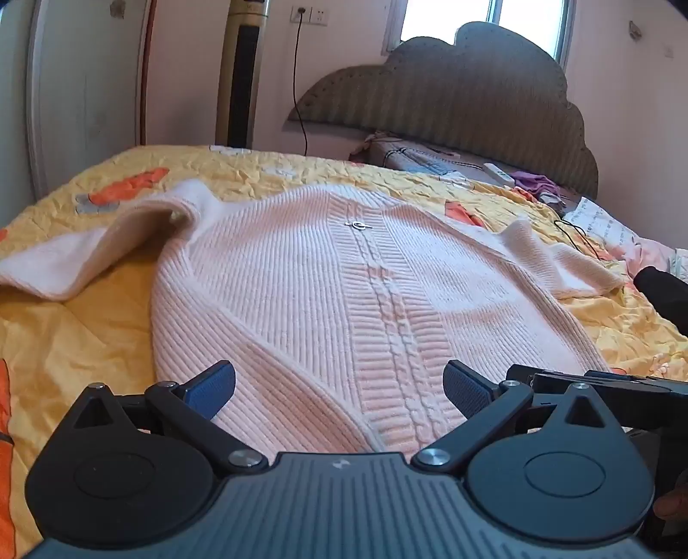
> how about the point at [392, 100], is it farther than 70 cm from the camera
yep
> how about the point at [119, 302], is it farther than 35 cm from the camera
nope
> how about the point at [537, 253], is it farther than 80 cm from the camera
nope
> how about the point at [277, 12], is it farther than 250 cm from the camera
nope
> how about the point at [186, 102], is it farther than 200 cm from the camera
nope
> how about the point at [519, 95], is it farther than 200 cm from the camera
nope
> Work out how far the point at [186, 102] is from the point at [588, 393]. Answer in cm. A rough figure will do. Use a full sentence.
The point at [186, 102] and the point at [588, 393] sit about 162 cm from each other.
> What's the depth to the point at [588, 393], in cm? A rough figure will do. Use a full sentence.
From the lens, the point at [588, 393] is about 7 cm away.
